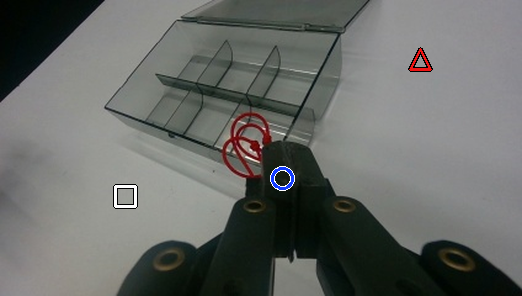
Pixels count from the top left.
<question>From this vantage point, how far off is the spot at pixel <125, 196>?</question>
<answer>The spot at pixel <125, 196> sits about 9.6 in away.</answer>
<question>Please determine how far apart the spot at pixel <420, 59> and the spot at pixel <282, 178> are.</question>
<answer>approx 8.1 in</answer>
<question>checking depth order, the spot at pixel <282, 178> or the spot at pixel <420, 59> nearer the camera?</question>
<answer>The nearer one is the spot at pixel <282, 178>.</answer>
